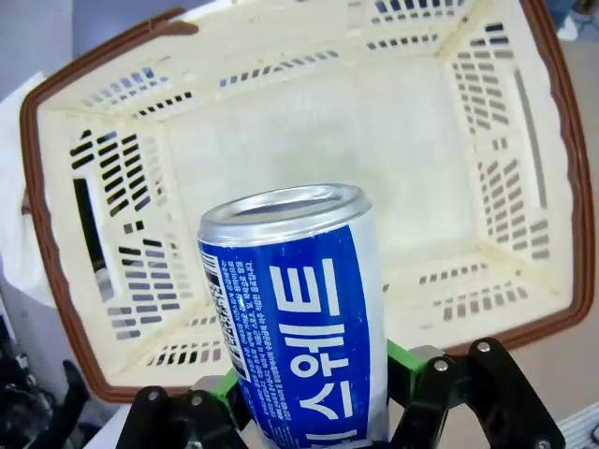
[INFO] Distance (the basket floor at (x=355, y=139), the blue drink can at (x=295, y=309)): 11.8 inches
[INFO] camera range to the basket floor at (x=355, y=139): 14.1 inches
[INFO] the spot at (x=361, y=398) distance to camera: 4.1 inches
